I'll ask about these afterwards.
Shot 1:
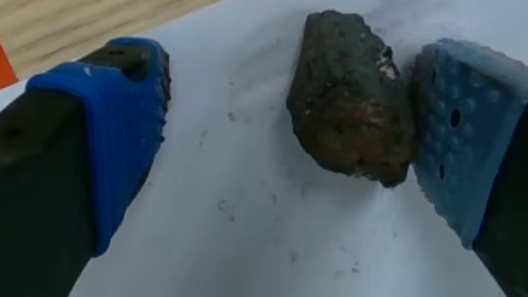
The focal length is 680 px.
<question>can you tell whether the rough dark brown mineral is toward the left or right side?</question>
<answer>right</answer>
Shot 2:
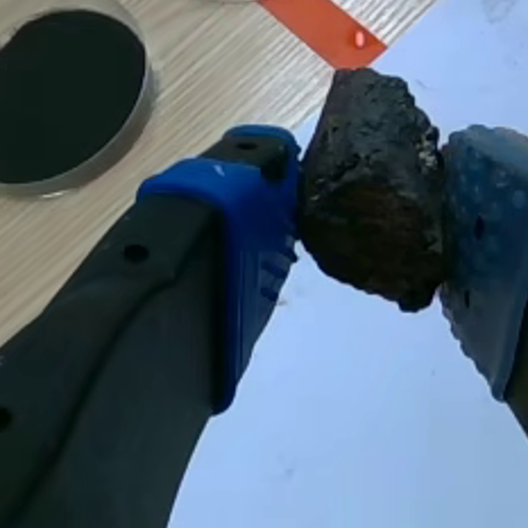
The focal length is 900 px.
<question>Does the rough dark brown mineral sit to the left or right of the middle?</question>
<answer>right</answer>
